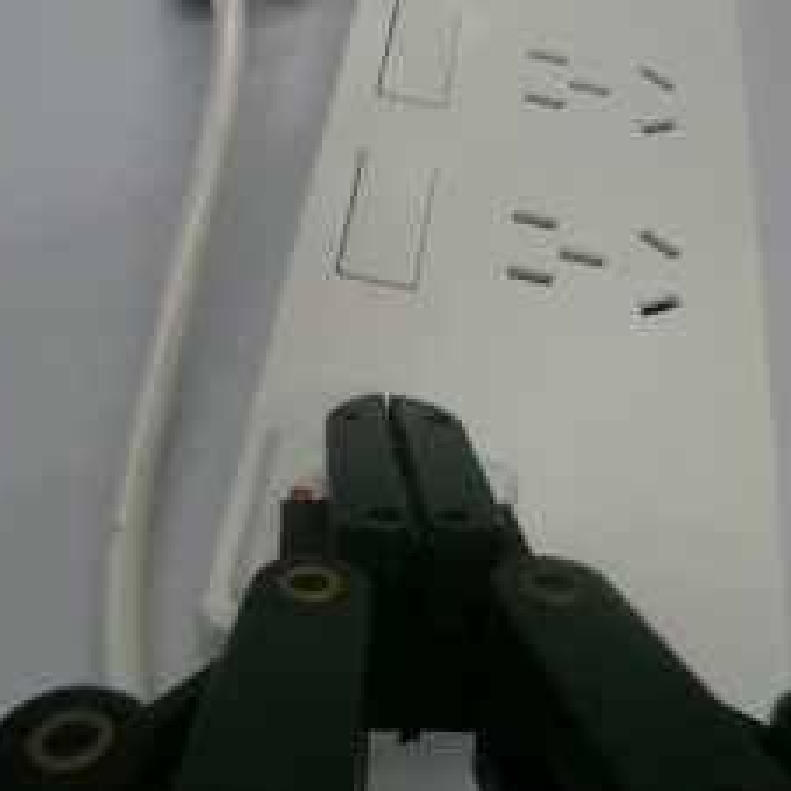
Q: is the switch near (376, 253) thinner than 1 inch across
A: Yes.
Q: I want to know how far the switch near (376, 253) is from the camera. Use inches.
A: 5.1 inches.
